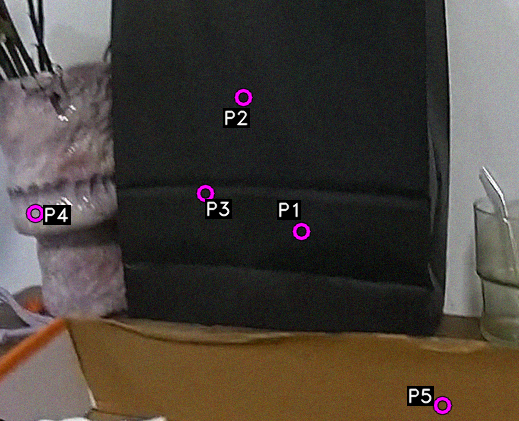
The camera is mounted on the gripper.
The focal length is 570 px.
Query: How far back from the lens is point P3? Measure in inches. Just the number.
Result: 17.2
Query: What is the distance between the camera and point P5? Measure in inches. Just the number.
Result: 11.0
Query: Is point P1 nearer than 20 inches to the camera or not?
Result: Yes
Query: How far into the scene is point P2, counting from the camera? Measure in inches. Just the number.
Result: 16.1
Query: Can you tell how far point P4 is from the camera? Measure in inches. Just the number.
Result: 19.4
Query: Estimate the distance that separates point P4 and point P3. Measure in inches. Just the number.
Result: 6.7
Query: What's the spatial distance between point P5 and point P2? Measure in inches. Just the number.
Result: 9.9
